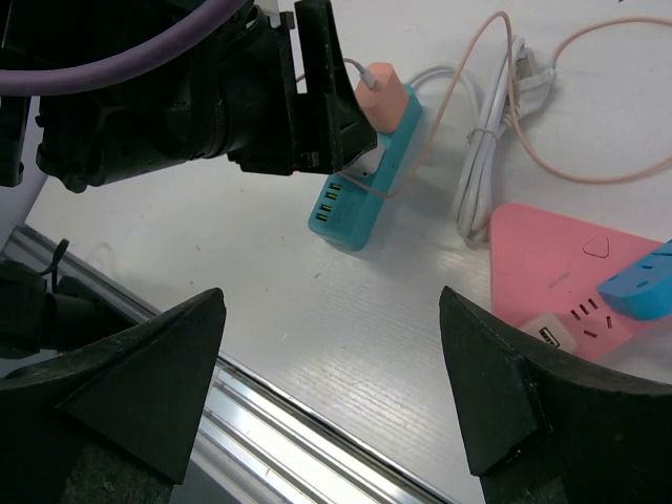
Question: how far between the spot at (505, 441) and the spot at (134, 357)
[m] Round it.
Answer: Roughly 0.08 metres.

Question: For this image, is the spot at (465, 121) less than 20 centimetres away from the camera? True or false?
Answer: False.

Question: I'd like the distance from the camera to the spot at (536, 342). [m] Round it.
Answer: Roughly 0.10 metres.

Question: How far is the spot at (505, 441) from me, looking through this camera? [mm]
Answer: Roughly 87 millimetres.

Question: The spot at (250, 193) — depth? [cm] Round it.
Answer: Roughly 46 centimetres.

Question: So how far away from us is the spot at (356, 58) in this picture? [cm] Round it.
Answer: Roughly 45 centimetres.

